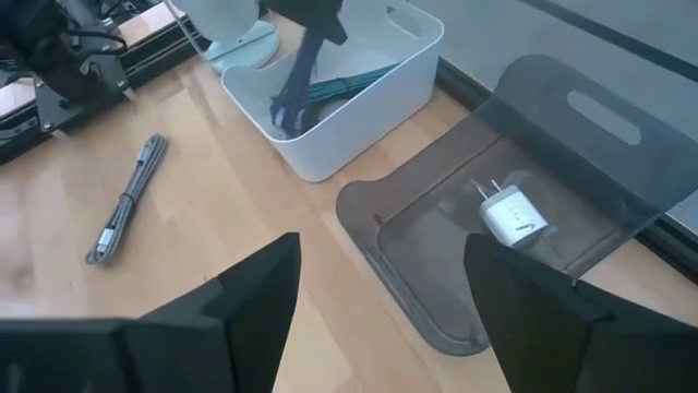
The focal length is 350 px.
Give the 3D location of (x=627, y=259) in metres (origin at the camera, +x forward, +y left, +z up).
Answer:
(0.271, -0.216, -0.049)

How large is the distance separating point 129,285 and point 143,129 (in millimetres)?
213

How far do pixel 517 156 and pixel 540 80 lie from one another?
7.7 cm

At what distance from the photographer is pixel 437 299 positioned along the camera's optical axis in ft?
0.943

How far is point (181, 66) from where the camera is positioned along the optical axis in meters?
0.511

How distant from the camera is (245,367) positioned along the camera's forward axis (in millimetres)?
67

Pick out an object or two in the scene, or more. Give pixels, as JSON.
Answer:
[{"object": "smoky see-through plastic bin", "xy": [567, 142]}]

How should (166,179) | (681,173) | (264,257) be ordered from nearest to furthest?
(264,257) → (681,173) → (166,179)

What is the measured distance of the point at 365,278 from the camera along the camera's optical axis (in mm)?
317

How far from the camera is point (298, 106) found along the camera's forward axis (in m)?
0.379

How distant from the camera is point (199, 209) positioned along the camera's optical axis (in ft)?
1.240

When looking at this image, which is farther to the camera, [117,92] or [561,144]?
[117,92]

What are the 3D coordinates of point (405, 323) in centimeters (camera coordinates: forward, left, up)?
(29.4, -4.7, -10.6)

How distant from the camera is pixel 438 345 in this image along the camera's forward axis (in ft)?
0.894

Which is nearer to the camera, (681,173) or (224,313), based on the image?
(224,313)

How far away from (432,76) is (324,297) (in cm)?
23.9

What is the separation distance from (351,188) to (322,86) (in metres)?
0.167

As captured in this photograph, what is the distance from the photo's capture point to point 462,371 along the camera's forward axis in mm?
268
